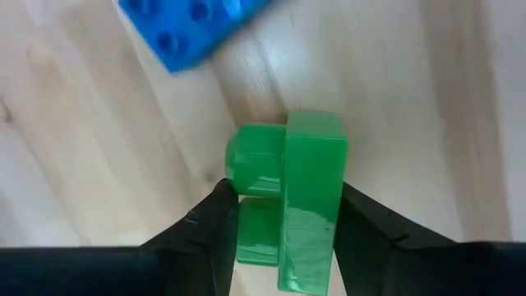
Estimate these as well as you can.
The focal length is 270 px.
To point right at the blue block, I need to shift 0.038 m left and 0.062 m up.
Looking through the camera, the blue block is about 0.092 m away.
